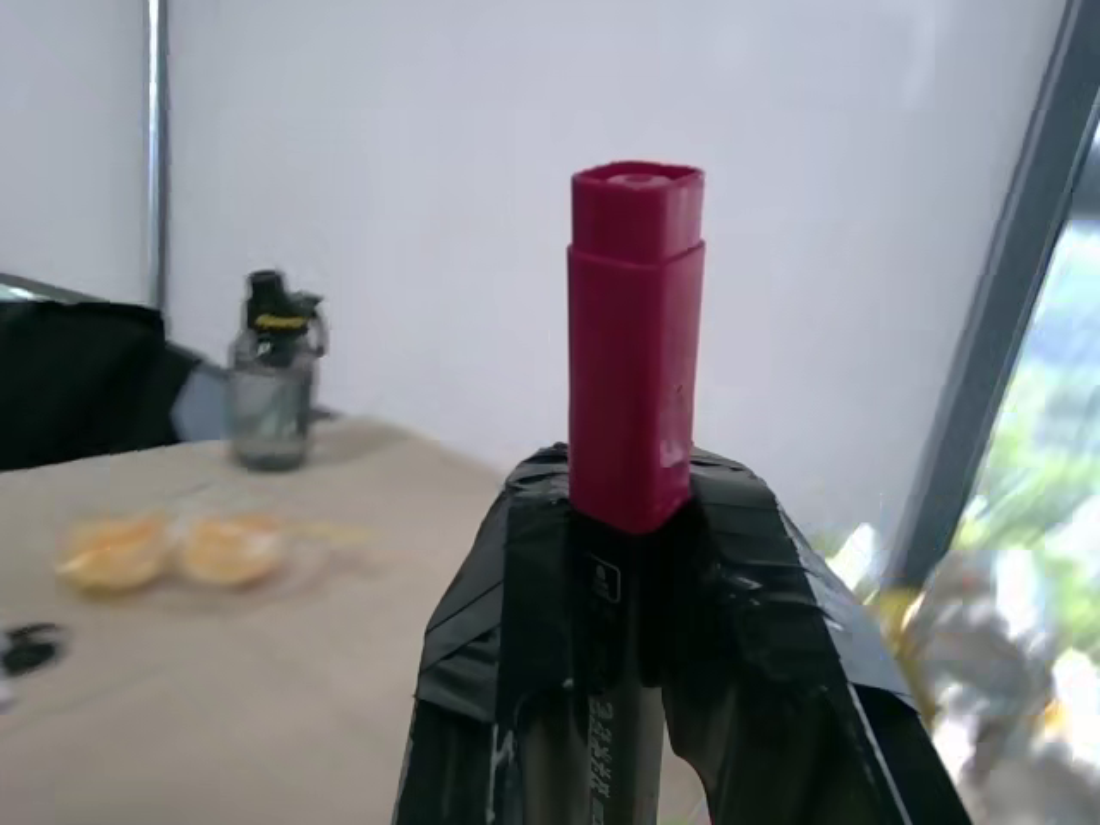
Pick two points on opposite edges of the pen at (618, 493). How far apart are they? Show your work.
True size ≈ 1.3 cm
Edges: (571, 493), (690, 493)
Size in pixels = 690 - 571 = 119 px
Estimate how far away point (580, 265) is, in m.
0.065
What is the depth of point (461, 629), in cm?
6.1
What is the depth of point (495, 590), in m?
0.064
